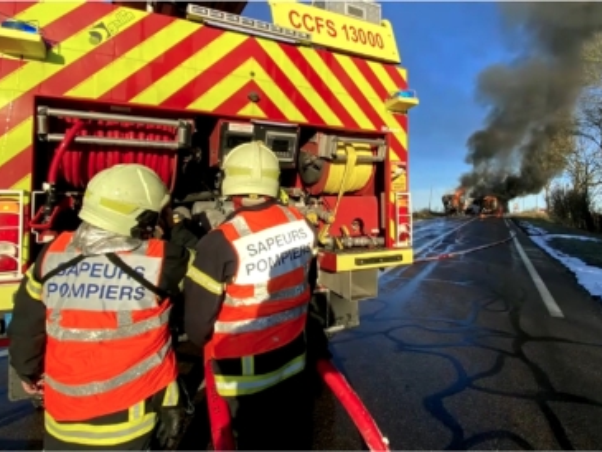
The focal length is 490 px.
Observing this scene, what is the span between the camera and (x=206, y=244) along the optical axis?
2047 mm

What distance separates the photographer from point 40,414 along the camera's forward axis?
11.3ft

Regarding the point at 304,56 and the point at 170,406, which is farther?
the point at 304,56

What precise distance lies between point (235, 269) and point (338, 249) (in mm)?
1742

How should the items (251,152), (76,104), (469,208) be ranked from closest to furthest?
(251,152) → (76,104) → (469,208)

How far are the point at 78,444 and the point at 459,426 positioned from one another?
2.04m

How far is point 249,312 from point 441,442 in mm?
1447

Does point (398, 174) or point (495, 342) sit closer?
point (398, 174)

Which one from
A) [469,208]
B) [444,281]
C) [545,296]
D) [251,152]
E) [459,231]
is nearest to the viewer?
[251,152]

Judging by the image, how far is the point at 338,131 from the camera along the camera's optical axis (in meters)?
3.68

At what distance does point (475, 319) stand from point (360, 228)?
2.42 m

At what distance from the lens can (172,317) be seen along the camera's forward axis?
7.59 ft

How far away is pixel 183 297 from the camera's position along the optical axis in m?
2.17

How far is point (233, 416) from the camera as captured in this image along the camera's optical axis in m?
2.20

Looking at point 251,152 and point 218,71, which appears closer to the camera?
point 251,152

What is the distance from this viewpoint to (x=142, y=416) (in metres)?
1.92

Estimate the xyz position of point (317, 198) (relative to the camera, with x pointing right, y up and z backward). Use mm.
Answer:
(141, 215, -3929)

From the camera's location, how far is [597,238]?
2162 cm

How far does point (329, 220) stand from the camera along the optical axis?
3664 millimetres

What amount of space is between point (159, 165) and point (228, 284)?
1.50 meters

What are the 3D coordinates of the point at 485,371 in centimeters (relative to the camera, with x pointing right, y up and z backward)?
(148, -117, -377)

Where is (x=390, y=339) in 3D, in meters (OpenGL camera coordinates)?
(0.89, -1.12, -4.82)

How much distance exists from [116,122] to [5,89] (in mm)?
529
